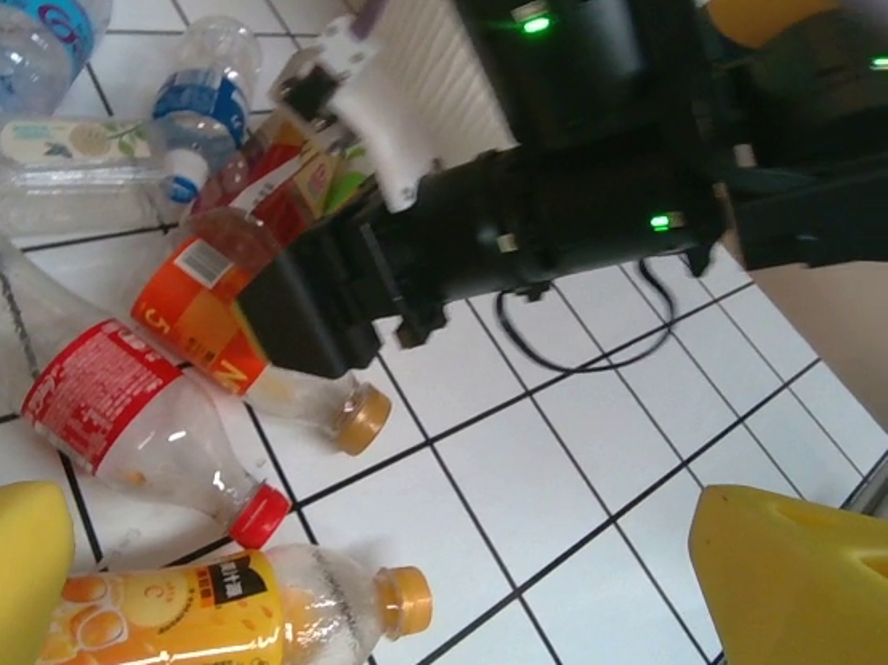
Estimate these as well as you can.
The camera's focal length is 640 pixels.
Input: Find the left/right offset of the orange juice bottle at (201, 619) relative to the tips of the gripper. Report lengths in inches.
Output: 2.7in to the left
Input: What is the remaining forward travel for the fingers to reach the orange juice bottle at (201, 619) (inches)?
Output: 3.6in
